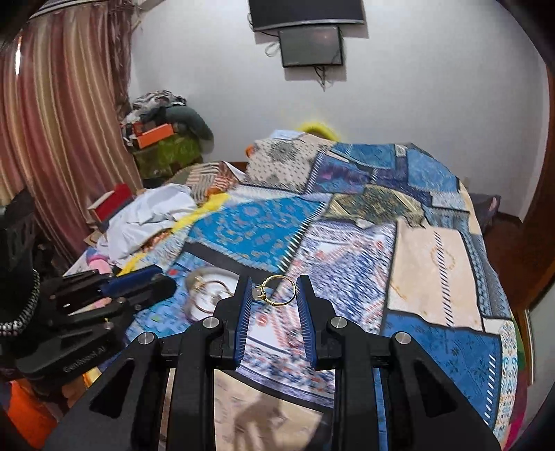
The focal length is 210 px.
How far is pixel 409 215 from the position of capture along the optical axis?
0.393 meters

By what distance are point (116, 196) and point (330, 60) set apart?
1525 millimetres

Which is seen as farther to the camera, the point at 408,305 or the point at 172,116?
the point at 172,116

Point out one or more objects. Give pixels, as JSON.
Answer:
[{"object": "small stone setting", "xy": [259, 293]}]

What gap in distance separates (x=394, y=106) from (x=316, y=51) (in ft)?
2.031

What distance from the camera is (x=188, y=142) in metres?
1.593

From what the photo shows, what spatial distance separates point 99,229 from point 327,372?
1.382m

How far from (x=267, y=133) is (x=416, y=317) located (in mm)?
1597

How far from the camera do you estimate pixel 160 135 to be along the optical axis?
1.324 m

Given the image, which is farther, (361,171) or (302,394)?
(361,171)

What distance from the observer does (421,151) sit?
648mm

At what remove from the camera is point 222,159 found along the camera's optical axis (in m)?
1.820

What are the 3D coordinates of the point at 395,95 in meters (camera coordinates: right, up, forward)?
(0.813, 0.870, 1.014)

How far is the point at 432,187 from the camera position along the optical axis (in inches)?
21.08

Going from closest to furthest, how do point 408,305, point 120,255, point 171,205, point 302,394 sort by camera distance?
point 302,394 < point 408,305 < point 120,255 < point 171,205

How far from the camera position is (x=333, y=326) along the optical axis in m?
0.076

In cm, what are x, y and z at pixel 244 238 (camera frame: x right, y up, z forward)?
(-4.9, -1.7, 40.8)

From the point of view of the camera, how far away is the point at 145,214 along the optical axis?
771 millimetres
